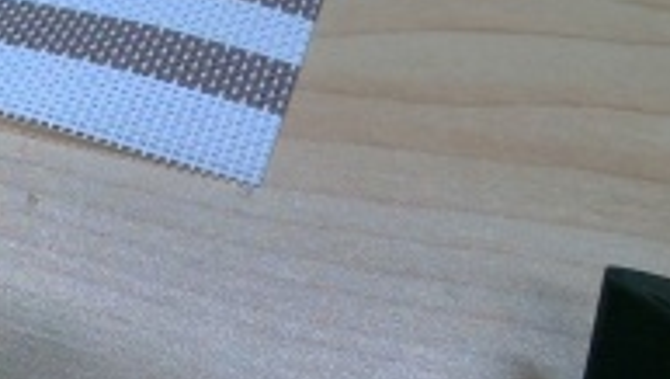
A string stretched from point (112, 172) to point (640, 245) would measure 82 mm.
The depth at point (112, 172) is 117 mm.
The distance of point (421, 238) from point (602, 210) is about 30 mm.
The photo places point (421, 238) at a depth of 118 mm.
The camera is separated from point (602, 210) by 126 mm.
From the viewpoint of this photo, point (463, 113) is 133 mm away.
